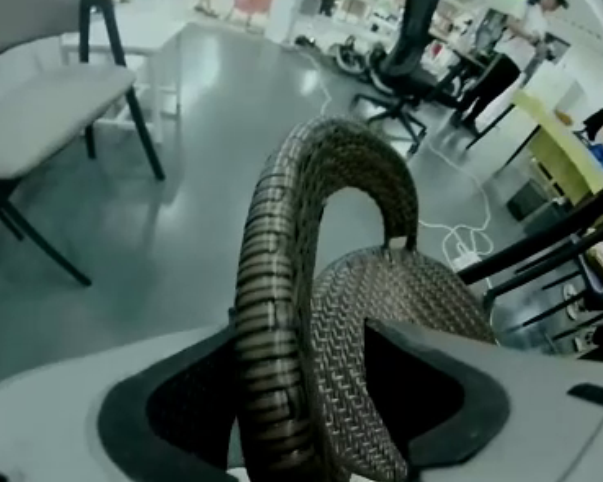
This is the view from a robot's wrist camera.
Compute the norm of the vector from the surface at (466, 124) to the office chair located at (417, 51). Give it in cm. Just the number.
184.1

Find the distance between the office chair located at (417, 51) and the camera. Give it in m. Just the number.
1.087

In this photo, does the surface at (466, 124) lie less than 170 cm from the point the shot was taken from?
nope

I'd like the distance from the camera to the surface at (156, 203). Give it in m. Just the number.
0.788

